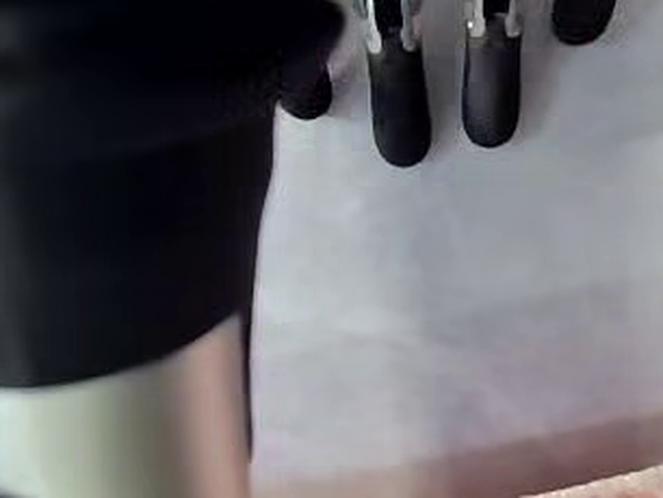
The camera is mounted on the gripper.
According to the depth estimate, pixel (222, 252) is 0.066 meters from the camera.
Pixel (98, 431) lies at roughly 0.067 meters from the camera.
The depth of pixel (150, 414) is 0.068 meters.
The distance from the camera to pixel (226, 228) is 0.065 meters.
